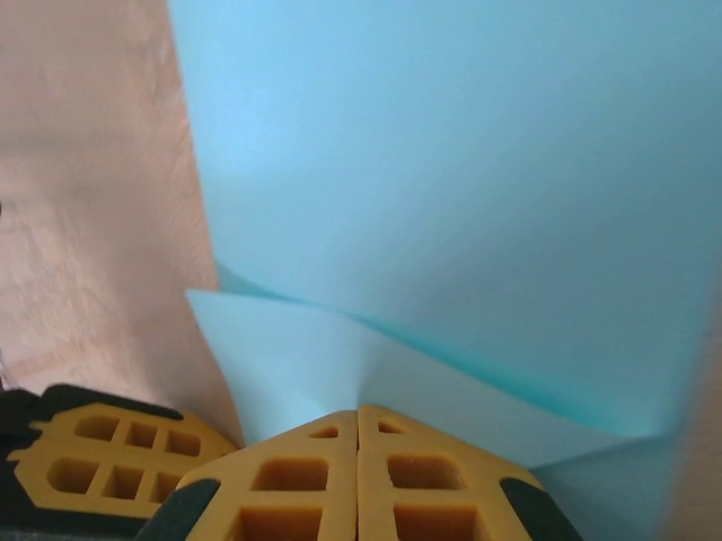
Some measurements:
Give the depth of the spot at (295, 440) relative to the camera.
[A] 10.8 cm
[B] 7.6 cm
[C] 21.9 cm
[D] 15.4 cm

[B]

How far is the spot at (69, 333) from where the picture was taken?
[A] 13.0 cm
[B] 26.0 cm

[B]

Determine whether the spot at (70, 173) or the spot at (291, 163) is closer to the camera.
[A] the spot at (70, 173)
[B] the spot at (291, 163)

[B]

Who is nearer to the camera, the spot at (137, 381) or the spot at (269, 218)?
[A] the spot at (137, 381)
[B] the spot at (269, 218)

[B]

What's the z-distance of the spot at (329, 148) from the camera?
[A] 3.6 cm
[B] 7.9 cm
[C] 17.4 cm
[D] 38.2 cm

[B]

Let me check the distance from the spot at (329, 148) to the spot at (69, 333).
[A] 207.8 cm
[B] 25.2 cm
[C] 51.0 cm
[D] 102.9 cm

[B]

